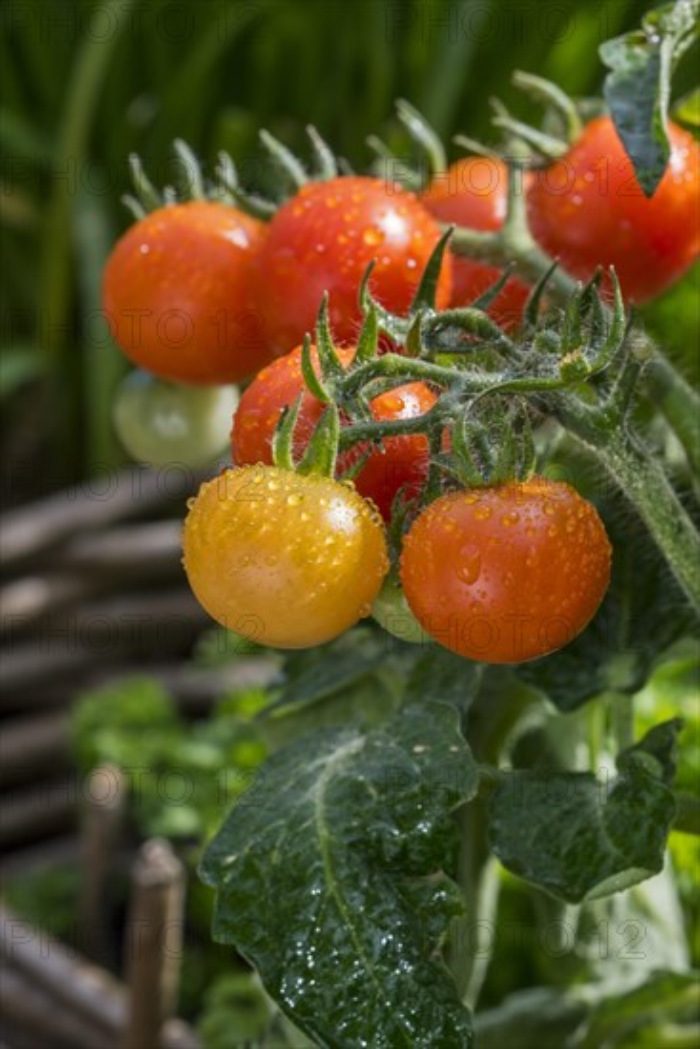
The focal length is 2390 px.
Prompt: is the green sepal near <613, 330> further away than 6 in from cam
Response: Yes

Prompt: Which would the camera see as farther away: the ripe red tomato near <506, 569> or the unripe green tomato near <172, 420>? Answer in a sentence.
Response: Ranking the ripe red tomato near <506, 569> and the unripe green tomato near <172, 420> by depth, the farther comes out as the unripe green tomato.

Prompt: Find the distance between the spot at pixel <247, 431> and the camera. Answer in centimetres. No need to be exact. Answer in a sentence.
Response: Along the camera's viewing axis, the spot at pixel <247, 431> is 37 cm out.

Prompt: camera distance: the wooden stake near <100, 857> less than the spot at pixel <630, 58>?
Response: No

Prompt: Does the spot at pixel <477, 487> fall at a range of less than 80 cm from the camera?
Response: Yes

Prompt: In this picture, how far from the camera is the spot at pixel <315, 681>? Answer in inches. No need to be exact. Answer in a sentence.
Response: The depth of the spot at pixel <315, 681> is 18 in.

